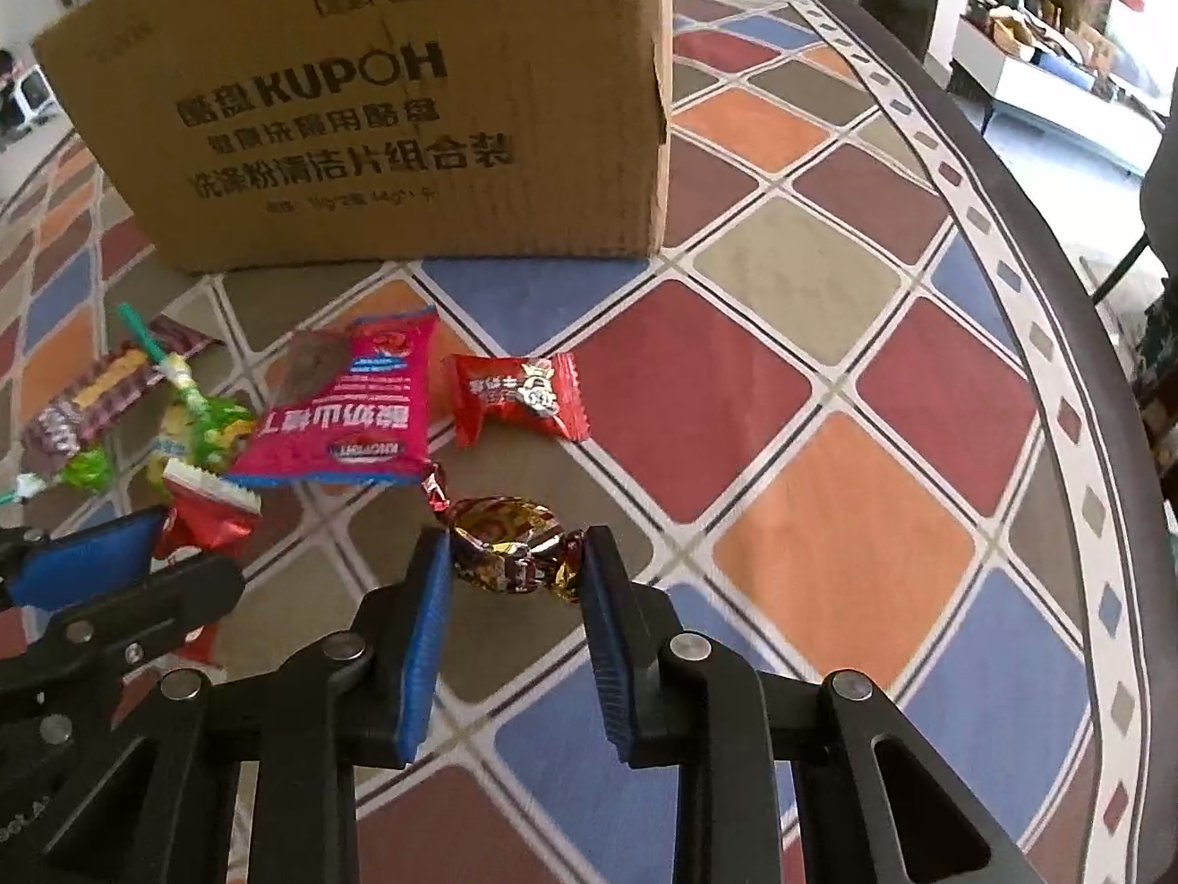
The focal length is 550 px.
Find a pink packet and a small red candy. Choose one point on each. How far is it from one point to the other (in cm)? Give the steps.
Pink packet: at (355, 414), depth ~ 14.1 cm
Small red candy: at (516, 396), depth ~ 15.6 cm
Difference across the image ~ 4.2 cm
Depth difference = 15.6 - 14.1 = 1.5 cm
Straight-line distance = sqrt(difference across the image**2 + depth difference**2) = sqrt(4.2**2 + 1.5**2) = 4.5 cm
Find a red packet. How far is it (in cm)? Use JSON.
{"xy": [208, 512], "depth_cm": 12.3}
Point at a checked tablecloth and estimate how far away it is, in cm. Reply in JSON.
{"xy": [821, 494], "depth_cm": 13.9}
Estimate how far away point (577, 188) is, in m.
0.17
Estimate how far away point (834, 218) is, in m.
0.20
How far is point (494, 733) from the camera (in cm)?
11.9
